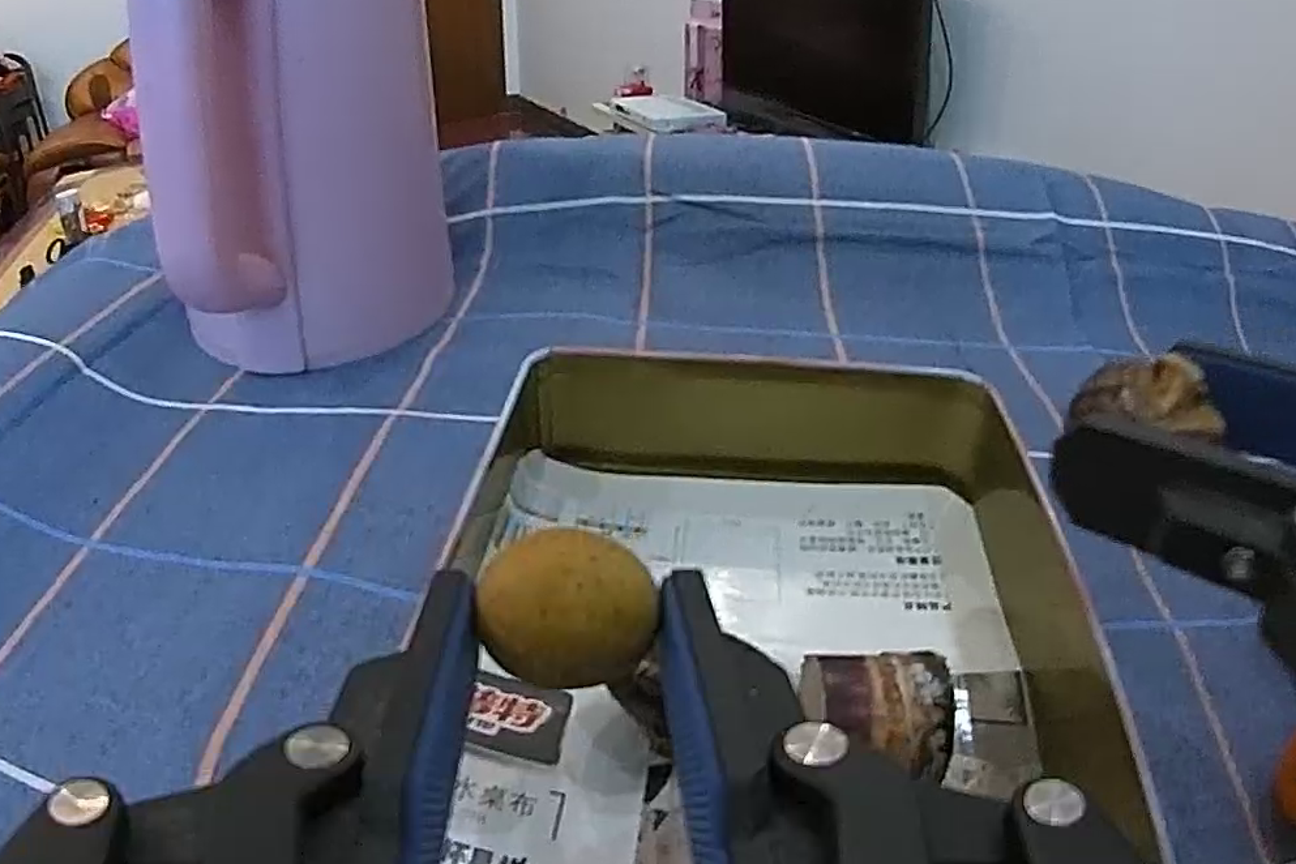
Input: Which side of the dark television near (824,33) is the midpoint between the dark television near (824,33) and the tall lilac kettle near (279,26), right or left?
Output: Left.
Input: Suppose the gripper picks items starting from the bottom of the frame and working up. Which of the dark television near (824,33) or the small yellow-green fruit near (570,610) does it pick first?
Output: The small yellow-green fruit.
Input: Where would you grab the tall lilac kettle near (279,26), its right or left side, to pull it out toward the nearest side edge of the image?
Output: Left.
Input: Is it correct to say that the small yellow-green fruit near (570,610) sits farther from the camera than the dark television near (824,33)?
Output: No.
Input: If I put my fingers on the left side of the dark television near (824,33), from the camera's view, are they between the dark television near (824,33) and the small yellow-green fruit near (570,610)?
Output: Yes.
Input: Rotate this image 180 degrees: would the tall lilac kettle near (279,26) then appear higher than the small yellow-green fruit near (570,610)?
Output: No.
